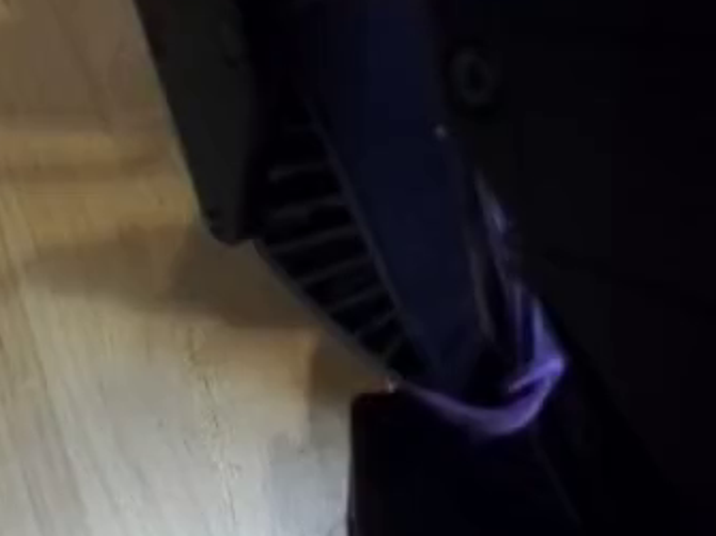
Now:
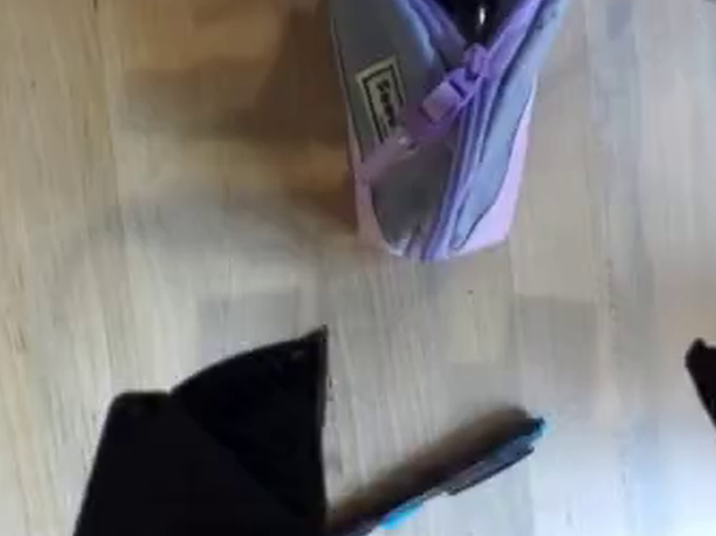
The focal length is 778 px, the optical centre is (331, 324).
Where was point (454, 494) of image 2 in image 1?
out of view
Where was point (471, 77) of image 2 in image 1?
moved
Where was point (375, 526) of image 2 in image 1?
out of view
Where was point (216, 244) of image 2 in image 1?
[206, 466]
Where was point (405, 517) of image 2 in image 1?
out of view
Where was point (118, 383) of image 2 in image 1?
out of view
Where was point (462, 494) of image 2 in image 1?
out of view
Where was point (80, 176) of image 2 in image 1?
out of view
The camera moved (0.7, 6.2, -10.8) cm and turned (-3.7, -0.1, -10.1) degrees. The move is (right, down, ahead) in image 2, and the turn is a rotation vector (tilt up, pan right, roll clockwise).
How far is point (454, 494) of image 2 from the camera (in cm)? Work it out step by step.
Same point in image 1: out of view, so can't triangulate
Depth by eye ≈ 38.2 cm
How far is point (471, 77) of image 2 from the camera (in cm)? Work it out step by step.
Same point in image 1: it moved, so can't triangulate
Depth by eye ≈ 27.4 cm
